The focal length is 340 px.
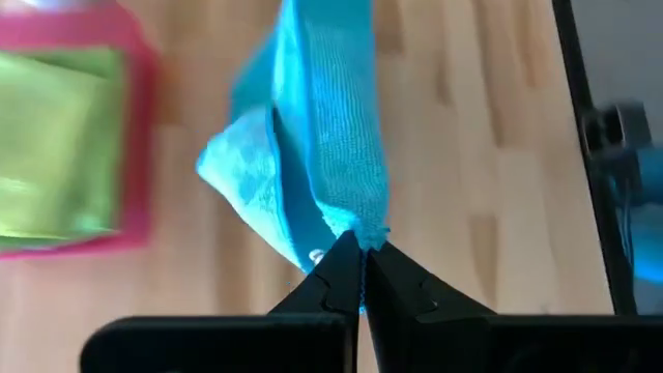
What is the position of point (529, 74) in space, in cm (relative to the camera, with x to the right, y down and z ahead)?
(22.7, -13.4, 38.4)

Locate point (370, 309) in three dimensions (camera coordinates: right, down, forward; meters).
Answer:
(0.010, 0.032, 0.089)

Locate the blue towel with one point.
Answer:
[332,135]

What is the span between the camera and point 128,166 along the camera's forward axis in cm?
32.0

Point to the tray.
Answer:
(136, 145)

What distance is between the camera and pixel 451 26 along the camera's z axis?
0.399 meters

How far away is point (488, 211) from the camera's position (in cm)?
35.4

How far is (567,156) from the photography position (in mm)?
364

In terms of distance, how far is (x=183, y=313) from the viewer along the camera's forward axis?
34.2cm

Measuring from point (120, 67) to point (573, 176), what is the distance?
19.07 inches

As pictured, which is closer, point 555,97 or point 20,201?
point 20,201

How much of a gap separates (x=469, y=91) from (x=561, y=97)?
4.11 inches

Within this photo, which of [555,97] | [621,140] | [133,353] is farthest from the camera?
[555,97]

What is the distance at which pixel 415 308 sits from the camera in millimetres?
61

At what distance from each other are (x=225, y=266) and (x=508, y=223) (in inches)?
11.82

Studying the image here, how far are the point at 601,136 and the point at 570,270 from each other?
141 mm

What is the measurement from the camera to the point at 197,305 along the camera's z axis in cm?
34.3

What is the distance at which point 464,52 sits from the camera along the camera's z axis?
1.286ft

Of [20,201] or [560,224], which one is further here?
[560,224]
